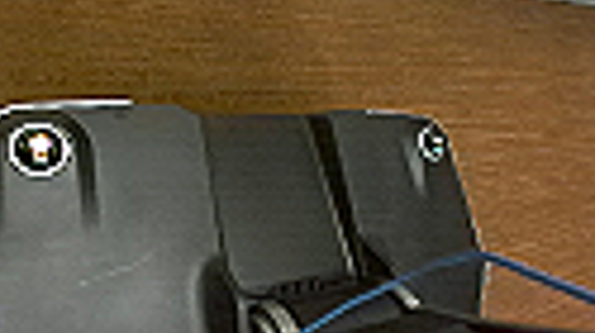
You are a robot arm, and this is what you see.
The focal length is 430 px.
Input: Depth check: which is nearer the camera, the surface at column 221, row 268 or the surface at column 426, row 325?
Output: surface at column 426, row 325
Input: Please determine how far apart the surface at column 211, row 30 and the surface at column 426, row 325 are. Report lengths in meters. No need to be exact. Digits only.
Output: 0.65
Input: The surface at column 211, row 30 is how far from the camera in meters? No need to be exact. Digits only.
Output: 0.81
Input: Let me know how far beyond the surface at column 30, row 316 the surface at column 140, row 59 sits along the viewing direction. Report lengths in meters. No need to be exact. Digits only.
Output: 0.33
Input: Between the surface at column 249, row 40 and the surface at column 30, row 316, what's the distance in meters? No need to be exact. Digits only.
Output: 0.59
Input: In this picture, how far from the camera is the surface at column 121, row 311 in meters? No need to be exact. Digits only.
Output: 0.42
Input: What distance separates the surface at column 249, row 40 from the camera in meters? No need to be exact. Digits only.
Output: 0.82
Input: Taking depth into account, what's the distance between the surface at column 121, row 311 and the surface at column 140, row 59 in meters? No need to be exact. Digits only.
Output: 0.45
